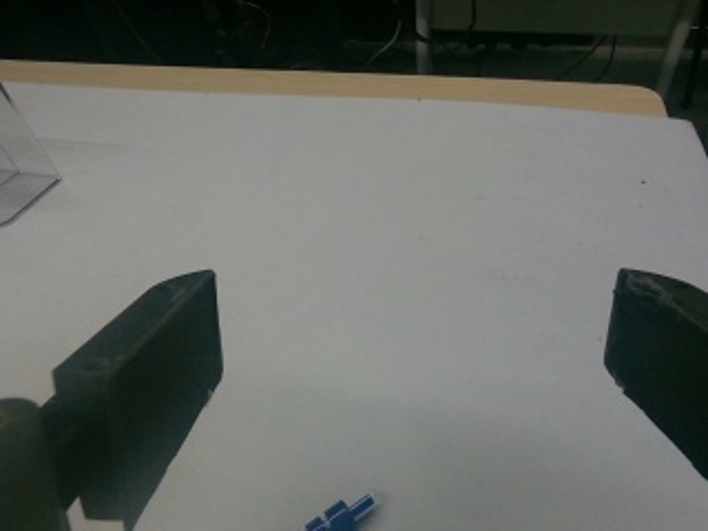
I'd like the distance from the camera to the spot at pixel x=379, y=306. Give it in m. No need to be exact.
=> 0.24 metres
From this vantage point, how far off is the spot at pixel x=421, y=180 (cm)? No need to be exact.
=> 31 centimetres
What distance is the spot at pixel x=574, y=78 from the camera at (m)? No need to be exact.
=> 1.67 metres
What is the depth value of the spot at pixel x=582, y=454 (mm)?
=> 181 millimetres
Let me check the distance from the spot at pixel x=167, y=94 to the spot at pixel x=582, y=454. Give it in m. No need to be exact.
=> 0.44 metres
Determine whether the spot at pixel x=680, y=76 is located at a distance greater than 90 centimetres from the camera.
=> yes
